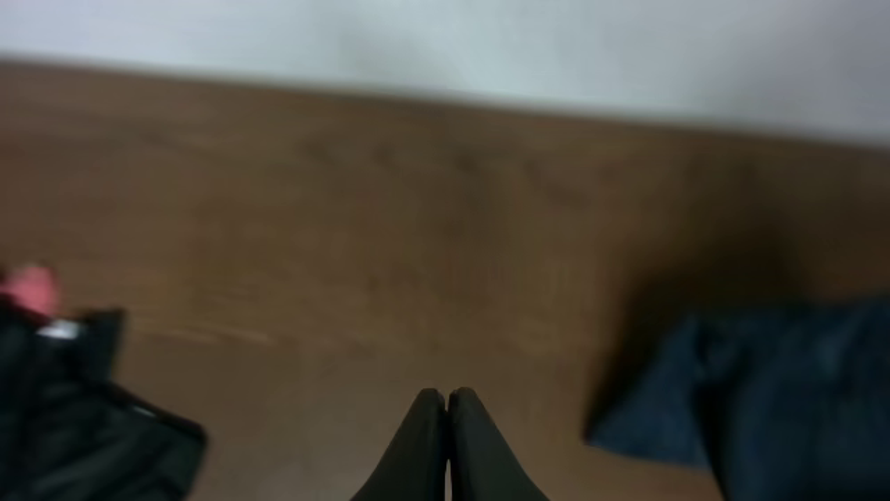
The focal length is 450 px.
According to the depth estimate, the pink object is 47.8 centimeters from the camera.
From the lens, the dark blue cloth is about 46.6 centimeters away.
